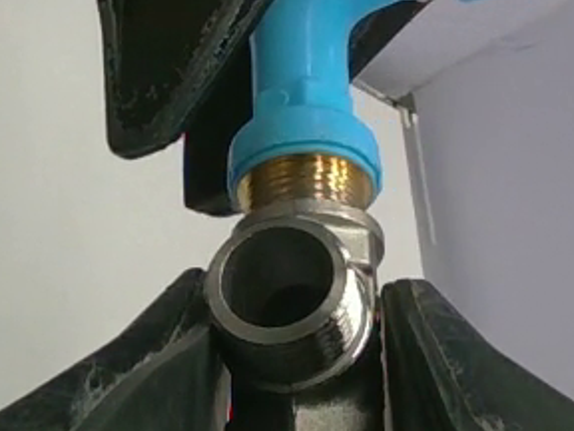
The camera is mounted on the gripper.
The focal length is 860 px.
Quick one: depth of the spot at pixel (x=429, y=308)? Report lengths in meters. around 0.119 m
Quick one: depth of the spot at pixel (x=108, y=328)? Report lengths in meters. around 0.627 m
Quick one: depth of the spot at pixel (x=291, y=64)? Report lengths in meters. around 0.153 m
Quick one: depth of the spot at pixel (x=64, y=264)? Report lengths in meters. around 0.623 m
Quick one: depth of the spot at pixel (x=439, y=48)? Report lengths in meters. around 1.029 m
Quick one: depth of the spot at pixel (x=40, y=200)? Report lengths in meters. around 0.630 m
